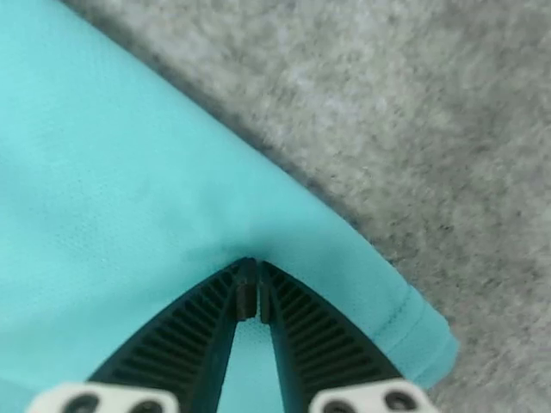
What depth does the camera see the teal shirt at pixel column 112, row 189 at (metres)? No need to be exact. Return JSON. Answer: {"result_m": 0.11}
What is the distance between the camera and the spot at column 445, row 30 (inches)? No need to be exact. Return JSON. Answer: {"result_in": 4}
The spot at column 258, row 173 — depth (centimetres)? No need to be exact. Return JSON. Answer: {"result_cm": 11}
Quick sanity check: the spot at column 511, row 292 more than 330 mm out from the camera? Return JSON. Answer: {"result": false}
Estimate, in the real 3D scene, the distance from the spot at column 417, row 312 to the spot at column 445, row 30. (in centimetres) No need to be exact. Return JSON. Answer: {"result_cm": 9}
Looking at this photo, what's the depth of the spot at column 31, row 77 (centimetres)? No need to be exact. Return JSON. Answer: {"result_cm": 10}
